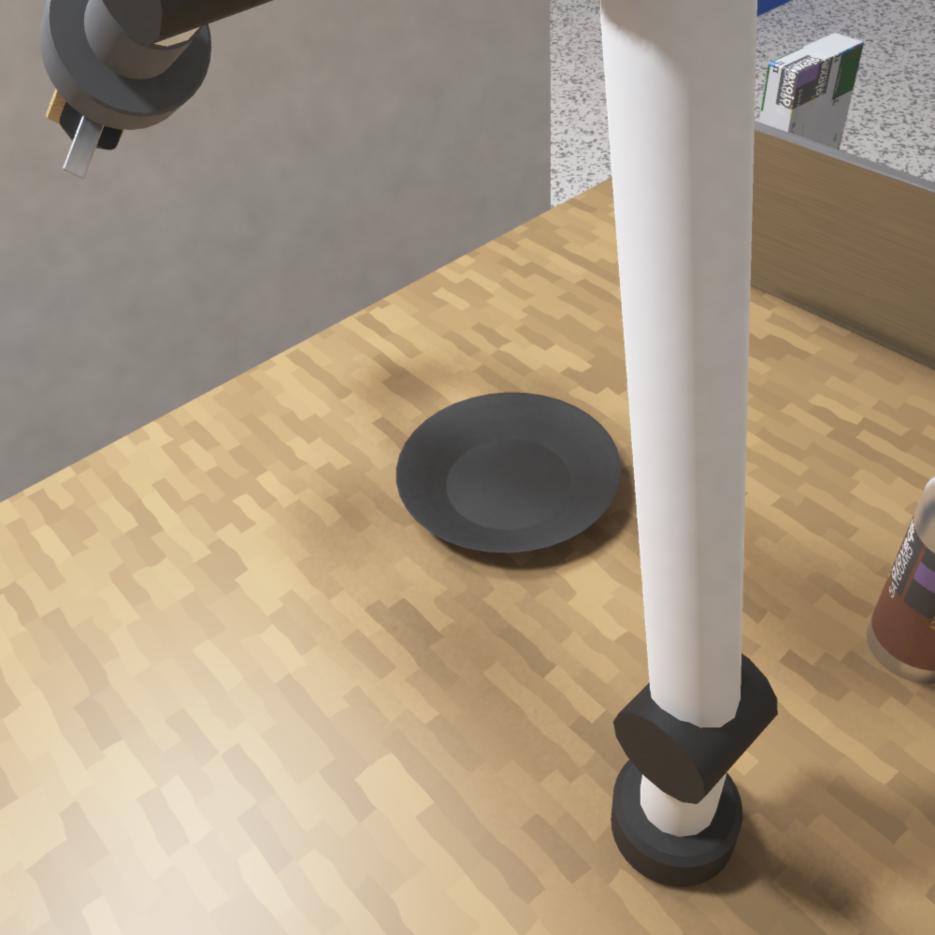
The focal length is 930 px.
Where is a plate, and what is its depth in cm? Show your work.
Location: (508, 472)
Endpoints: (395, 472), (620, 472)
Apparent span = 620 - 395 = 225 px
True span ≈ 17.2 cm
Distance = focal length × true span / apparent span = 930 × 17.2 / 225 = 71.1 cm
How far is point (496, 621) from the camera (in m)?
0.639
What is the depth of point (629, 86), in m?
0.248
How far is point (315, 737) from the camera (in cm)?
58.6
